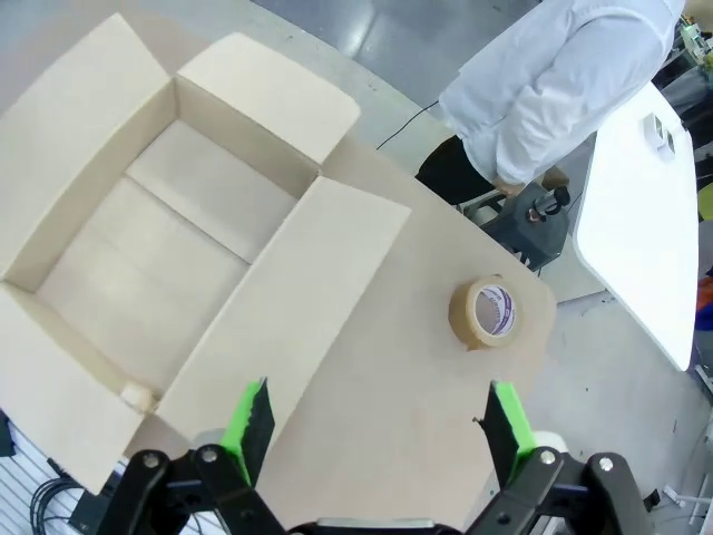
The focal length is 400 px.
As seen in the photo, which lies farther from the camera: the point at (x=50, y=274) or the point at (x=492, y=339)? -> The point at (x=492, y=339)
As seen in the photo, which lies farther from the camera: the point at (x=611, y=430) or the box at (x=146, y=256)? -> The point at (x=611, y=430)
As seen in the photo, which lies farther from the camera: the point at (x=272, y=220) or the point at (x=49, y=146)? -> The point at (x=272, y=220)
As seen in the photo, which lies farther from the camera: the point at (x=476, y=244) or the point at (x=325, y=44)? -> The point at (x=325, y=44)
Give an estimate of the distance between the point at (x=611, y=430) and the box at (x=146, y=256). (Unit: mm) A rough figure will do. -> ~2354 mm
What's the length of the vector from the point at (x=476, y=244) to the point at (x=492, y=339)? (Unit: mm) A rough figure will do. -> ~172 mm
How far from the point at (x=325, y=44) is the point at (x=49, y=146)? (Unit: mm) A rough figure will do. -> ~1776 mm
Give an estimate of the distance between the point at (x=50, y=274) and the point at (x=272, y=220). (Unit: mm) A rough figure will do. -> ~334 mm
